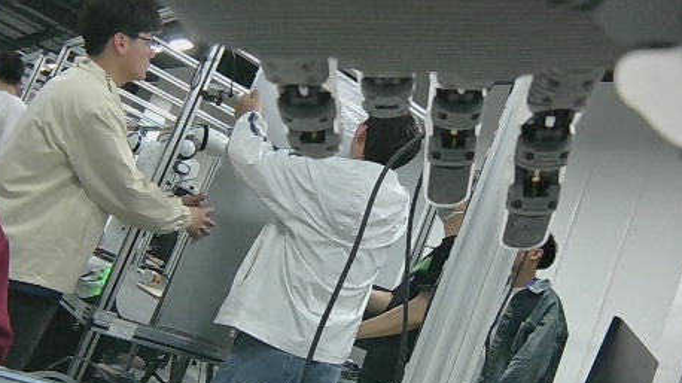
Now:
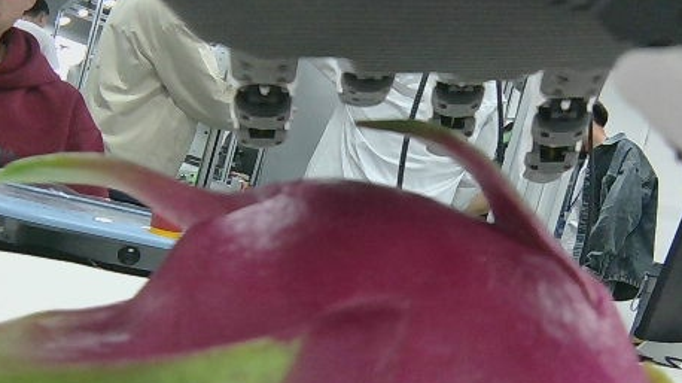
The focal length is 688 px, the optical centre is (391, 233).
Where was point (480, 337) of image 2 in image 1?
out of view
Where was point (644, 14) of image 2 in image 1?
on the gripper
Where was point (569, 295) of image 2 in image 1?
out of view
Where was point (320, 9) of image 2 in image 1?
on the gripper
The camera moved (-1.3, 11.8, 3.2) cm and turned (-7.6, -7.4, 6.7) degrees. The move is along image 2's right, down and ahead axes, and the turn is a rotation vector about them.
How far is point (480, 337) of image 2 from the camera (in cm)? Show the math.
Match in image 1: out of view, so can't triangulate
Depth ≈ 8.6 cm
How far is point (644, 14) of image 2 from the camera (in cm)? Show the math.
Match in image 1: it moves with the camera, so can't triangulate
Depth ≈ 8.0 cm
